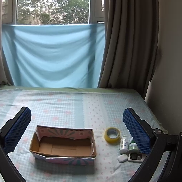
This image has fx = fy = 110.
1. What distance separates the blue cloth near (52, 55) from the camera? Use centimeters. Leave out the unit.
117.0
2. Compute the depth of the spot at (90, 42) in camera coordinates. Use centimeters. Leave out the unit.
114.2
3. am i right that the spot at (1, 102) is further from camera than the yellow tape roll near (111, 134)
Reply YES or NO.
YES
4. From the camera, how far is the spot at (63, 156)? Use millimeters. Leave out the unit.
444
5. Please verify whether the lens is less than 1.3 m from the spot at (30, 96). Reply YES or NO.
YES
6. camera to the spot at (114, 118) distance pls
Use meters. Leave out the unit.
0.799
